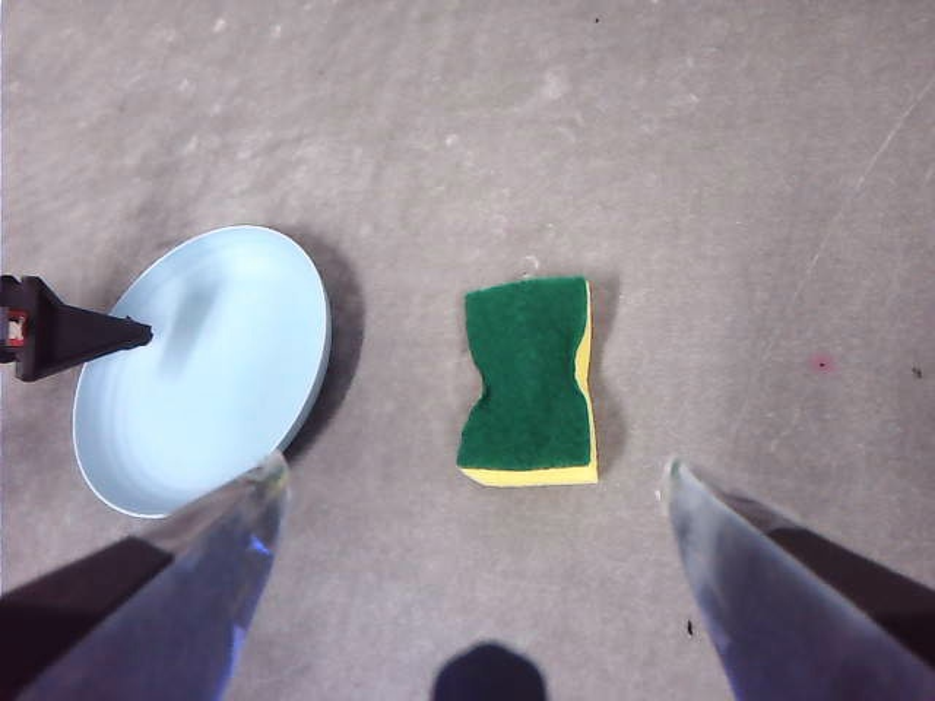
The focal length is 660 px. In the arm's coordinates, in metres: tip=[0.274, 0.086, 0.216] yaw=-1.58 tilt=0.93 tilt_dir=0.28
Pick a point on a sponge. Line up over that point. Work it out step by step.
Sponge: at (528, 434)
Spot straight below the gripper: (640, 627)
Offset right in the image ≈ -0.038 m
Offset up in the image ≈ 0.082 m
Image right, in the arm's axes = (cos(yaw), sin(yaw)) = (cos(-1.58), sin(-1.58)) = (-0.009, -1.000)
Image up, in the arm's axes = (-sin(yaw), cos(yaw)) = (1.000, -0.009)
Move = offset right × image right + offset up × image up = -0.038 × (-0.009, -1.000) + 0.082 × (1.000, -0.009) = (0.082, 0.037) m
New position = tip + move = (0.274, 0.086) + (0.082, 0.037) = (0.356, 0.123) m
Distance to move = √(0.082² + 0.037²) = 0.090 m
Lined up before the move (within 0.02 m)? 0.090 ≥ 0.02, so no
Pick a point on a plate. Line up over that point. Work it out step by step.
Plate: at (180, 412)
Spot straight below the gripper: (640, 627)
Offset right in the image ≈ -0.289 m
Offset up in the image ≈ 0.142 m
Image right, in the arm's axes = (cos(yaw), sin(yaw)) = (cos(-1.58), sin(-1.58)) = (-0.009, -1.000)
Image up, in the arm's axes = (-sin(yaw), cos(yaw)) = (1.000, -0.009)
Move = offset right × image right + offset up × image up = -0.289 × (-0.009, -1.000) + 0.142 × (1.000, -0.009) = (0.145, 0.288) m
New position = tip + move = (0.274, 0.086) + (0.145, 0.288) = (0.419, 0.374) m
Distance to move = √(0.145² + 0.288²) = 0.322 m
Lined up before the move (within 0.02 m)? 0.322 ≥ 0.02, so no
